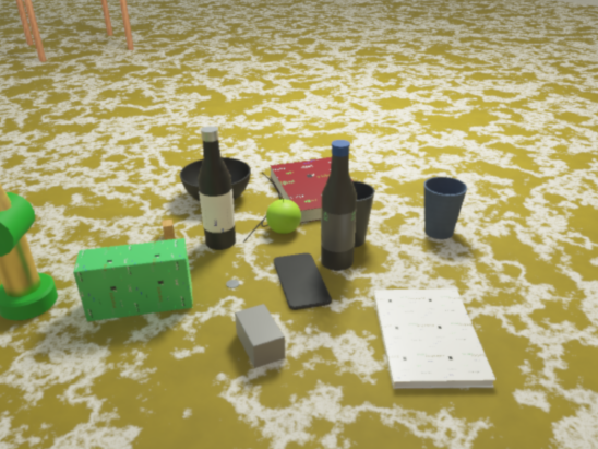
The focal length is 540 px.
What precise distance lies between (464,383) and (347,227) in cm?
31.8

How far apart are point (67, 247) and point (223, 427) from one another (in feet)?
1.801

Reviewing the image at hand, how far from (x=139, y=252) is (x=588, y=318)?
713 mm

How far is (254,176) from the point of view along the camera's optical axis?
129.9 centimetres

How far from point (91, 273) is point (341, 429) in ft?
1.414

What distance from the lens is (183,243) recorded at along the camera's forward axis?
2.832ft

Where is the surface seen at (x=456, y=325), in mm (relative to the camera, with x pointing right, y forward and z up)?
(239, 813, -152)

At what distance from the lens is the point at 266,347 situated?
2.457 ft

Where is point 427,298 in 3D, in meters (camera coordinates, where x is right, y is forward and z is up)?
(0.207, 0.868, -0.120)

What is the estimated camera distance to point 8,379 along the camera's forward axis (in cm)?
74.5

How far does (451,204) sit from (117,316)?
24.30 inches

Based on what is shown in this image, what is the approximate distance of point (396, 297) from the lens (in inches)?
34.29

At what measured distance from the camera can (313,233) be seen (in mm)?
1072

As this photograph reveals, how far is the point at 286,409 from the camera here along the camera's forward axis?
69.7 cm

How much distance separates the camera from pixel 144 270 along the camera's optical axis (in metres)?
0.821

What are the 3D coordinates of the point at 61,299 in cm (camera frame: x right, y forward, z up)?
(-39.9, 89.6, -12.6)

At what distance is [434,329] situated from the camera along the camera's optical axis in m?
0.805
